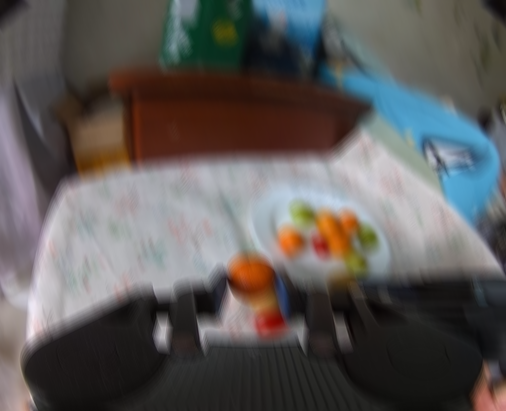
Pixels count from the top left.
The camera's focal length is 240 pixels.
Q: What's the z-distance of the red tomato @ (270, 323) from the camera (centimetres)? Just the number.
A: 19.0
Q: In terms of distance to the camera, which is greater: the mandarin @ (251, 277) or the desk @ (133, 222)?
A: desk
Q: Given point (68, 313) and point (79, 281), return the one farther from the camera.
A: point (79, 281)
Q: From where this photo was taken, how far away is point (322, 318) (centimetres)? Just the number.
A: 7.6
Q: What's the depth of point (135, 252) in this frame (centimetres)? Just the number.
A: 23.7
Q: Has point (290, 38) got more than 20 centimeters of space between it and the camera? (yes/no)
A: Yes.
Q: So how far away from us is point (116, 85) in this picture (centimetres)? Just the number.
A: 23.6
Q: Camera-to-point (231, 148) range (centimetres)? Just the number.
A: 39.0
